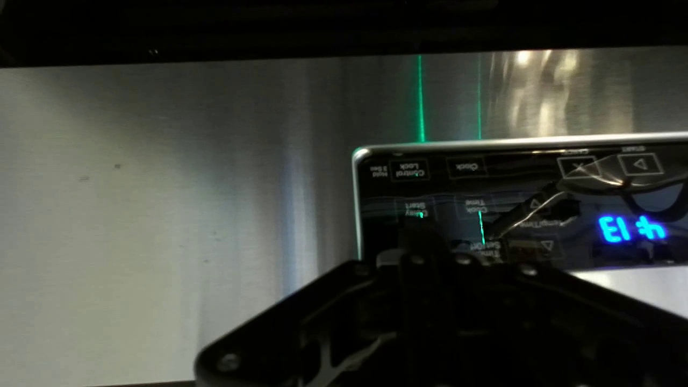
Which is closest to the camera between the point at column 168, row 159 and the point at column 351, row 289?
point at column 351, row 289
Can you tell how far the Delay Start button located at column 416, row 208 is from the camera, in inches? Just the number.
7.2
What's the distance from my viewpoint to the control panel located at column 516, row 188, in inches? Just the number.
7.4
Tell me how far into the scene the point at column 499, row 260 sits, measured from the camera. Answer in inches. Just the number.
6.8
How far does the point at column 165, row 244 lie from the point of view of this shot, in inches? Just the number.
6.9
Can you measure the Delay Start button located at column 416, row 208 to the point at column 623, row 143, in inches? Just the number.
4.5
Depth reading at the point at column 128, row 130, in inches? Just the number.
7.7
